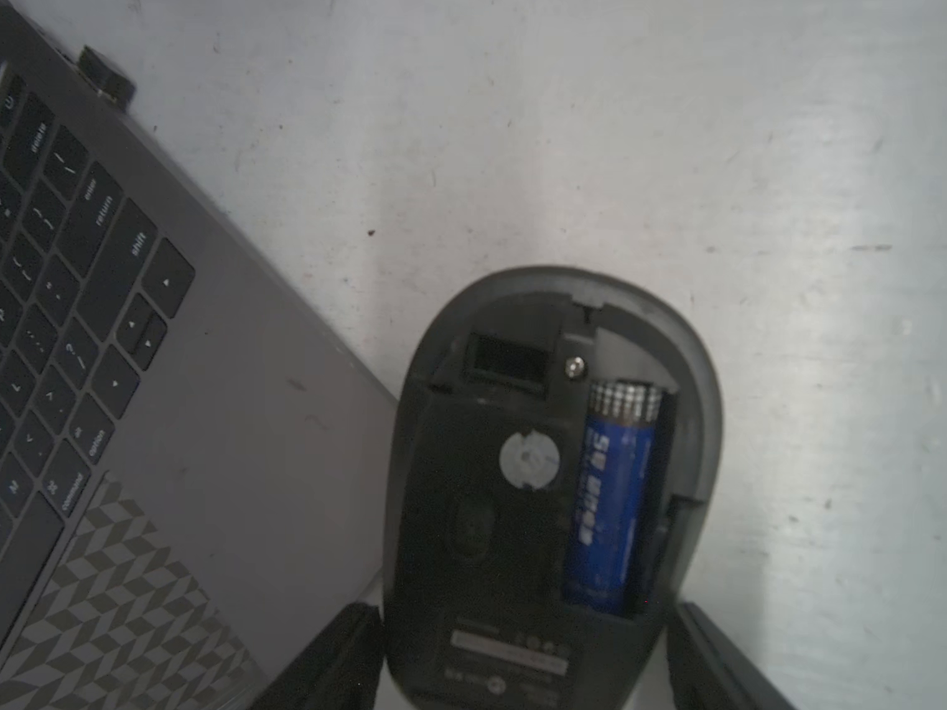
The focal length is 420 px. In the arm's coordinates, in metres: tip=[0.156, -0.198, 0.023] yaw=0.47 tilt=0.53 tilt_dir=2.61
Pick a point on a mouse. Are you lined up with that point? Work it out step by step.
Mouse: pixel (488, 526)
Going straight down, the gripper lands at: (484, 599)
Offset right in the image ~ 0.005 m
Offset up in the image ~ 0.021 m
Image right, in the arm's axes = (cos(yaw), sin(yaw)) = (cos(0.47), sin(0.47)) = (0.892, 0.453)
Image up, in the arm's axes = (-sin(yaw), cos(yaw)) = (-0.453, 0.892)
Move = offset right * image right + offset up * image up = 0.005 * (0.892, 0.453) + 0.021 * (-0.453, 0.892) = (-0.005, 0.021) m
Goal = tip + move = (0.156, -0.198) + (-0.005, 0.021) = (0.151, -0.177) m
Length of the move = sqrt((-0.005)**2 + 0.021**2) = 0.022 m
Lined up (within 0.02 m)? 0.022 >= 0.02, so no
